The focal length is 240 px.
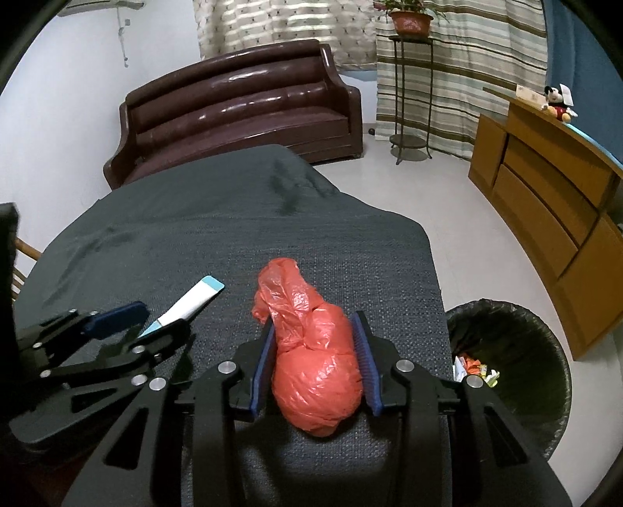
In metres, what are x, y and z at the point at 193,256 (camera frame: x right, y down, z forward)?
(-0.109, -0.006, 0.196)

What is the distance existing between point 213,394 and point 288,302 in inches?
2.42

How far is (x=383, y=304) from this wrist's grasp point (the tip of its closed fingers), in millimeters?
46

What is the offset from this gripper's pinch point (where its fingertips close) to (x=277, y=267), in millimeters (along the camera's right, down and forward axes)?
(-22, -34, 1)

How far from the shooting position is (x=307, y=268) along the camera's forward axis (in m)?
0.173

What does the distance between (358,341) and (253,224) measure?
15.8 centimetres

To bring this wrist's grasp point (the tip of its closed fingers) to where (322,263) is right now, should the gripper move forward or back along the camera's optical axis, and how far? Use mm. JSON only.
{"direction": "forward", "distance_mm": 44}

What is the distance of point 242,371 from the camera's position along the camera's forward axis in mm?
75

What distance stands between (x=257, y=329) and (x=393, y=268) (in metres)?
0.101

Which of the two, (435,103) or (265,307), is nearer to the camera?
(265,307)

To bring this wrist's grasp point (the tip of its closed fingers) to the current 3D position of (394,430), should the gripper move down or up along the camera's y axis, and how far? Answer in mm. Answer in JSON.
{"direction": "down", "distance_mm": 47}

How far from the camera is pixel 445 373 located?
10.8 centimetres

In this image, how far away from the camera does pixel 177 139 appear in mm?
1437

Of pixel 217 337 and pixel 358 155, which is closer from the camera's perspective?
pixel 217 337

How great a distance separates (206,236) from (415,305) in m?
0.189

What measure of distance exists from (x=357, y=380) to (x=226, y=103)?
6.524 ft

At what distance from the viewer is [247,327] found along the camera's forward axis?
0.478ft

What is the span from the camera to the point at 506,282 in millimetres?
759

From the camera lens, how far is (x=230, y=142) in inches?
49.62

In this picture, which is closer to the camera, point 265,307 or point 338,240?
point 265,307

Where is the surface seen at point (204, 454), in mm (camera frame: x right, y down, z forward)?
(-27, 46, 39)

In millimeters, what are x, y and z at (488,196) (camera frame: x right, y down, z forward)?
(1027, -394, 1102)

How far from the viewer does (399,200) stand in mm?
1188

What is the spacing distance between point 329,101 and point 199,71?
1070mm

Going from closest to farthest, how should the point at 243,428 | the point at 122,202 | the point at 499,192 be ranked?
the point at 243,428, the point at 122,202, the point at 499,192

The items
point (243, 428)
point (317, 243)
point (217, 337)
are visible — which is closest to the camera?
point (243, 428)

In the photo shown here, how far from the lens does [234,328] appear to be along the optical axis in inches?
5.71
